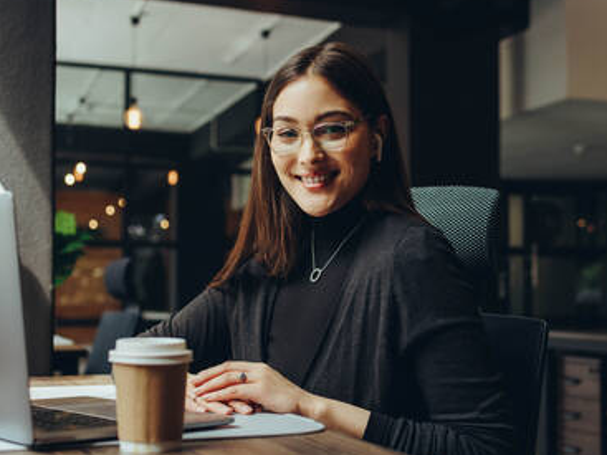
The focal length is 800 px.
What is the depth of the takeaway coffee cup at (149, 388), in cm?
75.4
